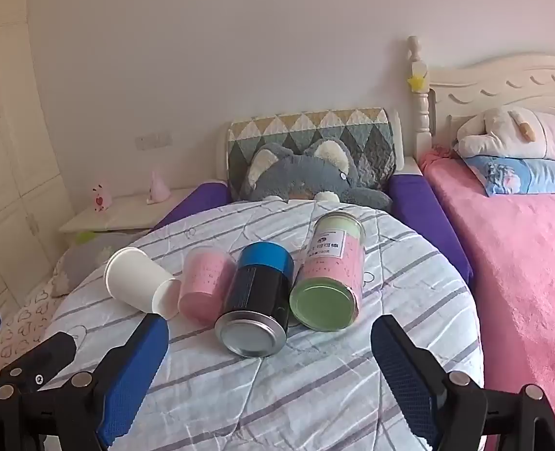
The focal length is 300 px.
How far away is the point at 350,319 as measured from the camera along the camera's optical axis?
26.4cm

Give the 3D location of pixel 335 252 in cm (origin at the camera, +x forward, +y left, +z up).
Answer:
(28.5, -5.6, -2.6)

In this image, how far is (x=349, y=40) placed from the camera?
3.443 ft

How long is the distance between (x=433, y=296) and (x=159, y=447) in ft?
1.001

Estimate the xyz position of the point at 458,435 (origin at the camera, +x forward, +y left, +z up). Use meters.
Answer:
(0.047, -0.043, -0.048)

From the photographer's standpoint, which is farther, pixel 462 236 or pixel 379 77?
pixel 379 77

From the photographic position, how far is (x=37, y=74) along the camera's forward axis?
1.381 metres

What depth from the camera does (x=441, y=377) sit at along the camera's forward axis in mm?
69

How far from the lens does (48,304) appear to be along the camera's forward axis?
1.087m

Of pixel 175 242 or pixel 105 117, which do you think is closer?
pixel 175 242

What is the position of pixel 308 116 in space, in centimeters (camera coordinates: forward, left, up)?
(117.3, -12.8, 45.0)

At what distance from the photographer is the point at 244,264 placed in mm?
301

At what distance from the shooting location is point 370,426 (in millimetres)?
177

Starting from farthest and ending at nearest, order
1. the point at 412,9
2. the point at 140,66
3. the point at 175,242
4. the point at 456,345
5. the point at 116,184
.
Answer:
the point at 116,184 > the point at 140,66 > the point at 412,9 > the point at 175,242 > the point at 456,345

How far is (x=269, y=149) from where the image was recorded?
3.608 feet

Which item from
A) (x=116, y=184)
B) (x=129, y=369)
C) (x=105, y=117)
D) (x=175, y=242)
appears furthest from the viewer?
(x=116, y=184)

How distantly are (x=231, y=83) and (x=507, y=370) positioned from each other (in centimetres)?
140.5

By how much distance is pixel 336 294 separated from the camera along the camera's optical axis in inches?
10.01

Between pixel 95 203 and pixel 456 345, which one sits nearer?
pixel 456 345

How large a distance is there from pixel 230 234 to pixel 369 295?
0.261 metres

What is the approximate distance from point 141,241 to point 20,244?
1.647m

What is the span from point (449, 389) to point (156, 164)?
1678 mm

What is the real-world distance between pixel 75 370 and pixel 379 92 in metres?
1.314
